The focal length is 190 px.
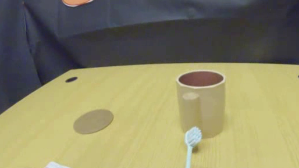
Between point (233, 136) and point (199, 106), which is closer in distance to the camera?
point (199, 106)

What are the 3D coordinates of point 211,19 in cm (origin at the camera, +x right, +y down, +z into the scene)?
(19.8, -25.4, 57.6)

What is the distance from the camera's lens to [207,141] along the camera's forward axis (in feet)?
0.888

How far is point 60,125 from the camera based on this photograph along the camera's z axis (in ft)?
1.291

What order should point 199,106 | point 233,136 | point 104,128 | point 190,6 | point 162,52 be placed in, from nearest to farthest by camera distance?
1. point 199,106
2. point 233,136
3. point 104,128
4. point 190,6
5. point 162,52

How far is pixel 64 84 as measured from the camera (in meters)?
0.682

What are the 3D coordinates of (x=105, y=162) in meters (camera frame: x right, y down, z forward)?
(-0.075, 0.136, 0.266)

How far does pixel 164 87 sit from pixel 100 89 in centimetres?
19.9

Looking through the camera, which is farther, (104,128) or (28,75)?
(28,75)

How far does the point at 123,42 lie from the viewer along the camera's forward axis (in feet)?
2.375

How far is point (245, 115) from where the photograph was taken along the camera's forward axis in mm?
310

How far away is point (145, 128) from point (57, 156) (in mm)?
182

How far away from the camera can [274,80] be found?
418 millimetres

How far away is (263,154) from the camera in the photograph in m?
0.211

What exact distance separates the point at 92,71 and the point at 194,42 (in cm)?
43.0

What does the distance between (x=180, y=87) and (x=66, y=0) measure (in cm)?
84.6

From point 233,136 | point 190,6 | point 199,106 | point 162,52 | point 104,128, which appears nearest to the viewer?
point 199,106

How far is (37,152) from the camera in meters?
0.308

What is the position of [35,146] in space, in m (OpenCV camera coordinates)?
(-0.256, 0.139, 0.329)

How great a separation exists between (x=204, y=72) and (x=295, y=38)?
1.532 ft

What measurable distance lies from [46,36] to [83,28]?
272mm

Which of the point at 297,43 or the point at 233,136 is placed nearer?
the point at 233,136

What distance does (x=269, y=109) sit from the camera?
30.7cm
